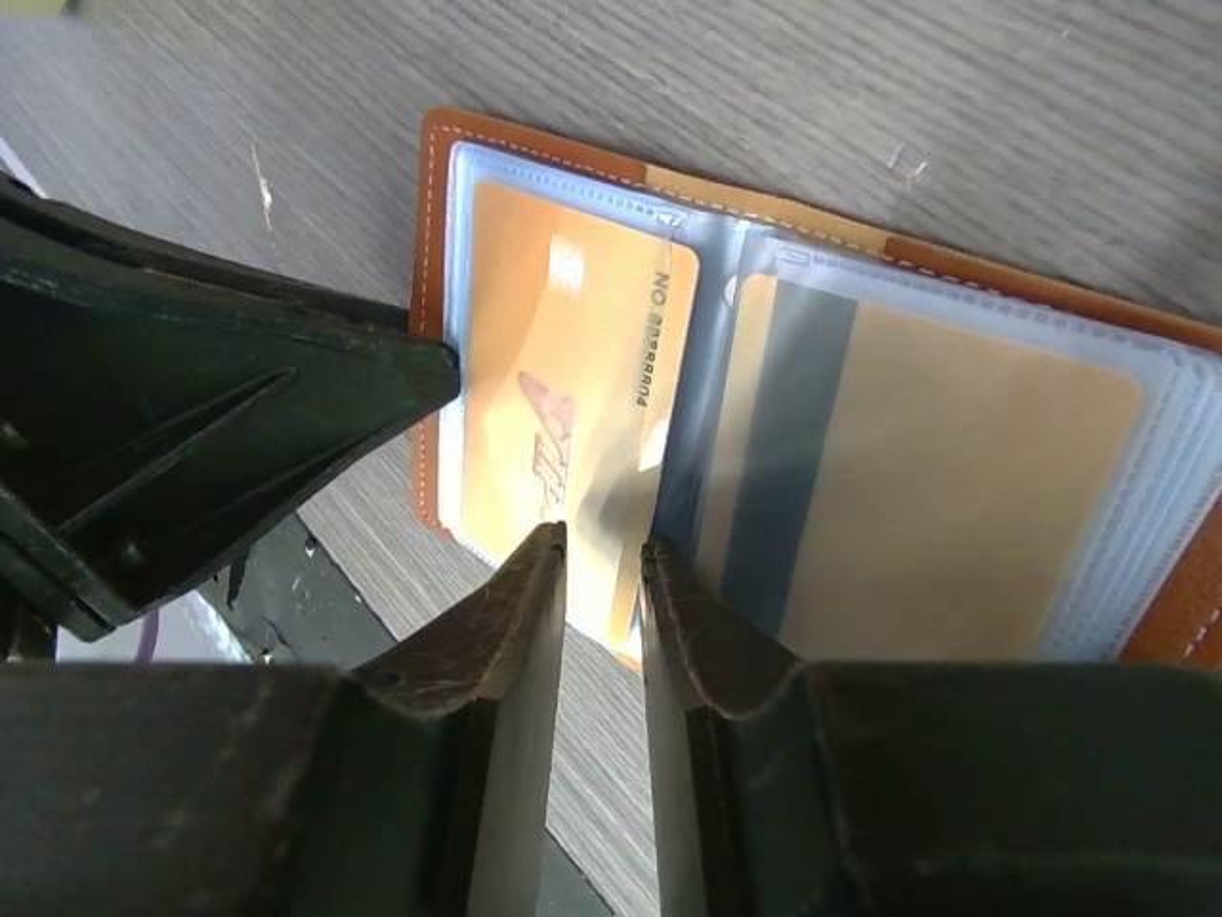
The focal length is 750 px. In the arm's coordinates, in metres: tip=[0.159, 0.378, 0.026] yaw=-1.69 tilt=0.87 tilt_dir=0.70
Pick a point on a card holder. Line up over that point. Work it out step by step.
Card holder: pixel (1177, 629)
Spot straight below the gripper: (613, 541)
Error right in the image ≈ 0.091 m
Error up in the image ≈ 0.015 m, ignoring height (the point only appears below the landing spot because of the viewpoint)
Image right, in the arm's axes = (cos(yaw), sin(yaw)) = (cos(-1.69), sin(-1.69)) = (-0.119, -0.993)
Image up, in the arm's axes = (-sin(yaw), cos(yaw)) = (0.993, -0.119)
Move = error right × image right + error up × image up = 0.091 × (-0.119, -0.993) + 0.015 × (0.993, -0.119) = (0.004, -0.092) m
Target = tip + move = (0.159, 0.378) + (0.004, -0.092) = (0.163, 0.286) m
Length of the move = √(0.004² + (-0.092)²) = 0.092 m
Lined up before moving (within 0.02 m)? 0.092 ≥ 0.02, so no
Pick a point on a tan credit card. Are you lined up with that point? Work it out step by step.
Tan credit card: pixel (583, 297)
Spot straight below the gripper: (613, 541)
Error right in the image ≈ -0.007 m
Error up in the image ≈ 0.049 m
Image right, in the arm's axes = (cos(yaw), sin(yaw)) = (cos(-1.69), sin(-1.69)) = (-0.119, -0.993)
Image up, in the arm's axes = (-sin(yaw), cos(yaw)) = (0.993, -0.119)
Move = error right × image right + error up × image up = -0.007 × (-0.119, -0.993) + 0.049 × (0.993, -0.119) = (0.049, 0.001) m
Target = tip + move = (0.159, 0.378) + (0.049, 0.001) = (0.208, 0.379) m
Length of the move = √(0.049² + 0.001²) = 0.049 m
Lined up (within 0.02 m)? 0.049 ≥ 0.02, so no
